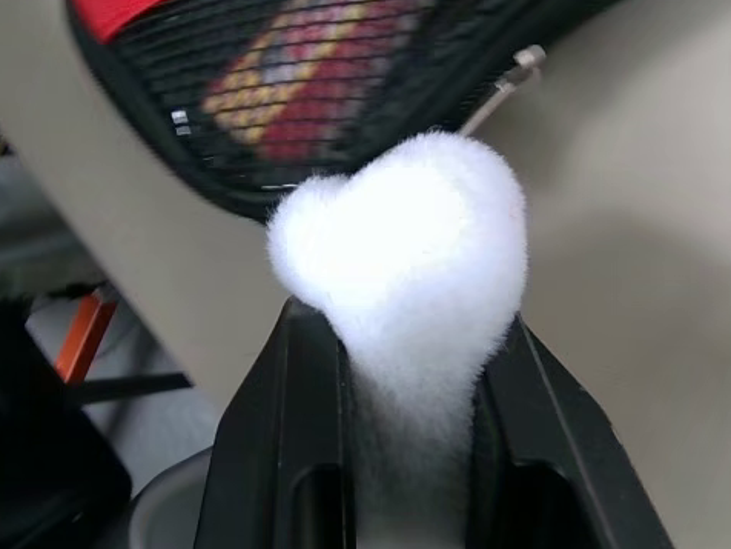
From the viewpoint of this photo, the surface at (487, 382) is 2.7 in away.
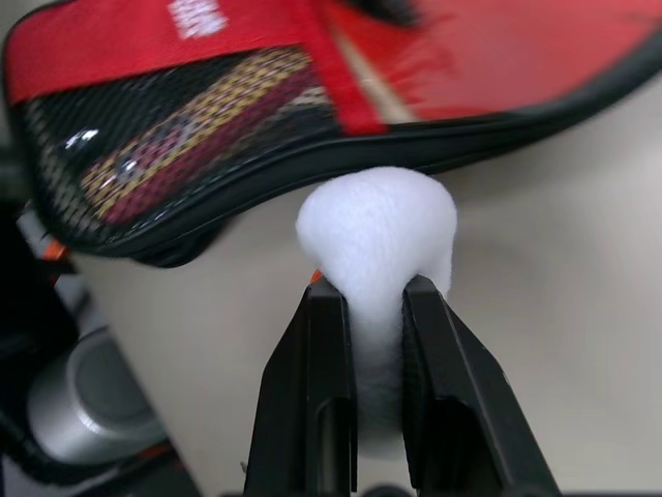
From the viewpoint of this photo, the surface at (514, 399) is 2.4 in away.
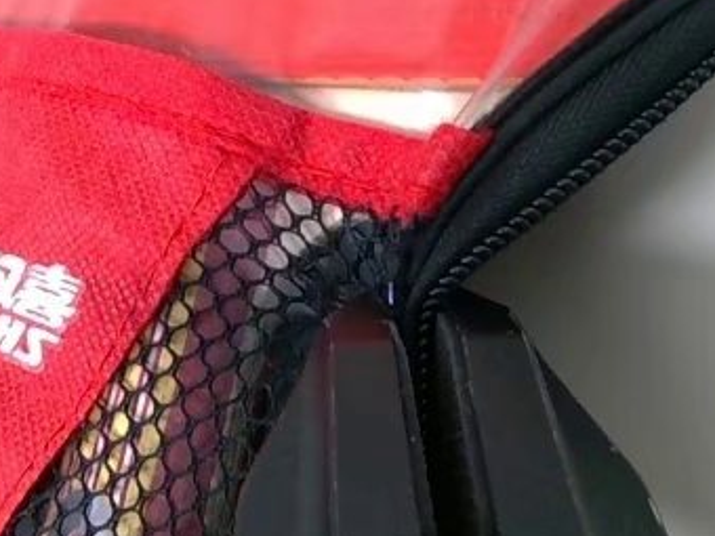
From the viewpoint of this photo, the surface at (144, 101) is 4.4 in away.
